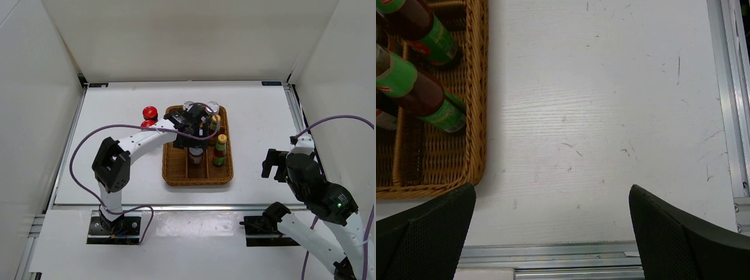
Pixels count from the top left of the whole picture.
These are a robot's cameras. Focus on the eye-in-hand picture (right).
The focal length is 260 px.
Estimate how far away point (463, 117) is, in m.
0.356
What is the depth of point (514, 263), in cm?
36.9
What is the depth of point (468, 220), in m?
0.140
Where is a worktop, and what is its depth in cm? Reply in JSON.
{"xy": [614, 98], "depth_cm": 39.0}
